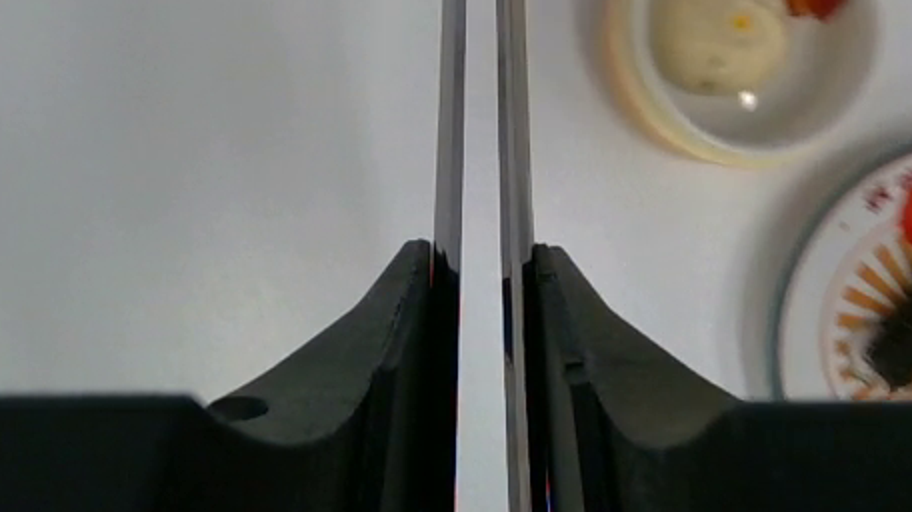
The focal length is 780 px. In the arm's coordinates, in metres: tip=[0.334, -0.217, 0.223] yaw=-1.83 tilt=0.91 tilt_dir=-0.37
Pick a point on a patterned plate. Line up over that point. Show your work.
Patterned plate: at (855, 265)
Going straight down, the gripper lands at: (429, 224)
Gap right in the image: about 0.204 m
Gap up in the image: about -0.018 m
Image right, in the arm's axes = (cos(yaw), sin(yaw)) = (cos(-1.83), sin(-1.83)) = (-0.256, -0.967)
Image up, in the arm's axes = (-sin(yaw), cos(yaw)) = (0.967, -0.256)
Move = gap right * image right + gap up * image up = 0.204 * (-0.256, -0.967) + (-0.018) * (0.967, -0.256) = (-0.070, -0.193) m
Target = tip + move = (0.334, -0.217) + (-0.070, -0.193) = (0.264, -0.410) m
Length of the move = sqrt((-0.070)^2 + (-0.193)^2) = 0.205 m
Lined up before the move (within 0.02 m)? 0.205 >= 0.02, so no
